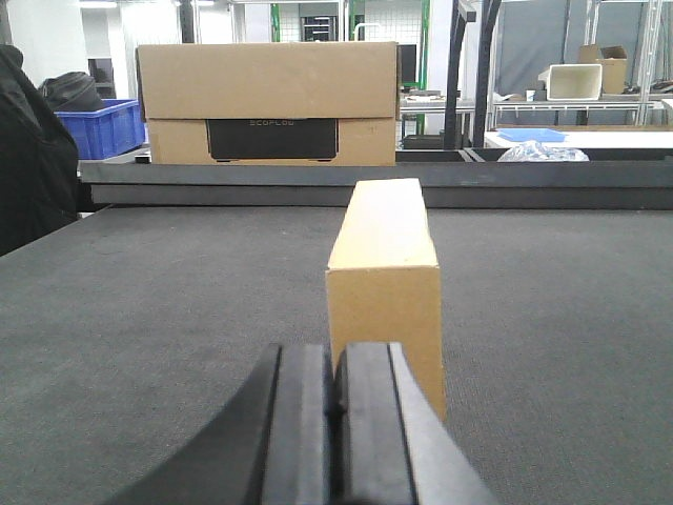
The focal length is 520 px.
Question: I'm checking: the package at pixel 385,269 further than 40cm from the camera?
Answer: No

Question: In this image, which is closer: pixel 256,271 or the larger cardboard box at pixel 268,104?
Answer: Pixel 256,271

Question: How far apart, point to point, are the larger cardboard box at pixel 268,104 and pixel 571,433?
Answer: 73.2cm

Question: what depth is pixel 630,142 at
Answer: 215.3cm

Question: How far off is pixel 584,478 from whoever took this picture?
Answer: 31.5cm

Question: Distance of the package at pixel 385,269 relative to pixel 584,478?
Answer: 22.8cm

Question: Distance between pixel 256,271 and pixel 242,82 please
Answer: 42.1cm

